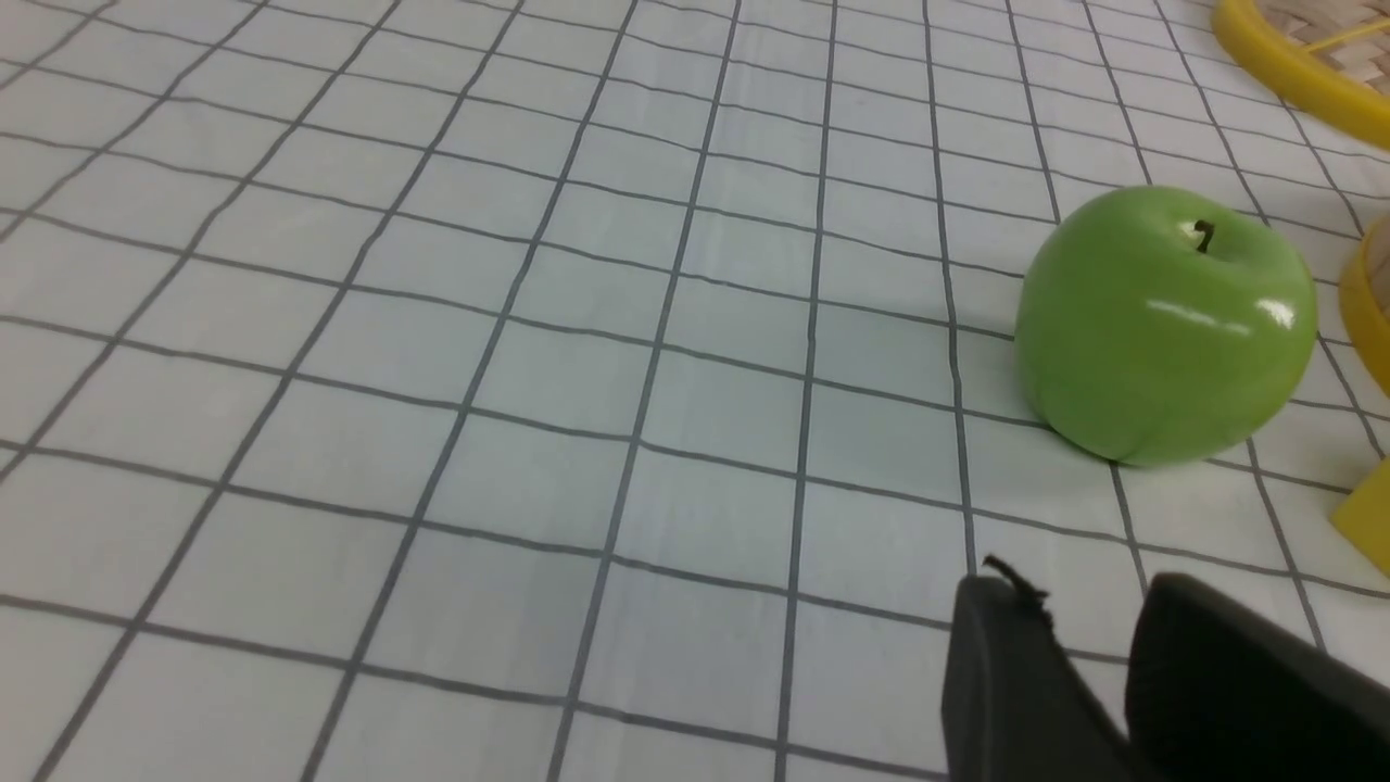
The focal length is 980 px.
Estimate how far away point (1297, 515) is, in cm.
29.8
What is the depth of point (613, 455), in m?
0.264
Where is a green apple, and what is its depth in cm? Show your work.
Location: (1170, 305)
Edges: (1103, 456), (1220, 205)
Apparent size = √((1220 - 1103)² + (456 - 205)²) = 277 px
True size ≈ 7.7 cm
Depth = focal length · true size / apparent size = 980 · 7.7 / 277 = 27.2 cm
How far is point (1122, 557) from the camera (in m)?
0.273
